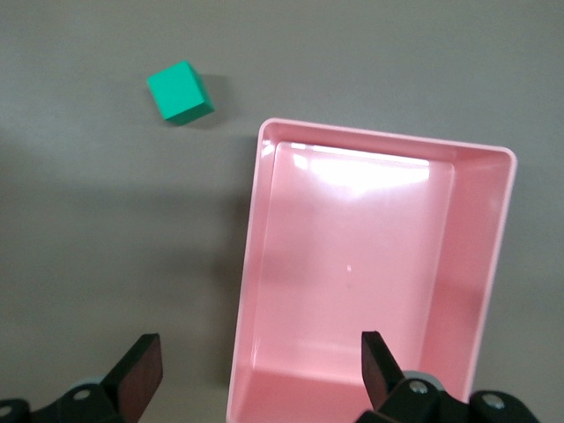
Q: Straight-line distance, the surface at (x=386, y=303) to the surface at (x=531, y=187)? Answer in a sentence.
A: The surface at (x=531, y=187) lies at a distance from the surface at (x=386, y=303) of about 22.5 centimetres.
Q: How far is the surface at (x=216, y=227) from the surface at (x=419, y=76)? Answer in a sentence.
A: The Euclidean distance from the surface at (x=216, y=227) to the surface at (x=419, y=76) measures 30.6 centimetres.
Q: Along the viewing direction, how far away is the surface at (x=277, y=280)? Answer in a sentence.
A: As far as I can tell, the surface at (x=277, y=280) is 43.6 centimetres from the camera.
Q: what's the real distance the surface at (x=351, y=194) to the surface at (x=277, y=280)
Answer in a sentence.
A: The distance separating the surface at (x=351, y=194) and the surface at (x=277, y=280) is roughly 14.3 centimetres.
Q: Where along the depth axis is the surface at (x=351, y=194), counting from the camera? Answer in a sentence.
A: The camera is separated from the surface at (x=351, y=194) by 41.8 centimetres.
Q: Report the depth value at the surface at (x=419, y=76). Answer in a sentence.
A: The range from the camera to the surface at (x=419, y=76) is 39.9 centimetres.
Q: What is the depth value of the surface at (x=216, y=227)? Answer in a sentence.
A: The camera sees the surface at (x=216, y=227) at a depth of 43.1 centimetres.
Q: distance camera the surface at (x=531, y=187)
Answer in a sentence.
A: In this image, the depth of the surface at (x=531, y=187) is roughly 40.9 centimetres.
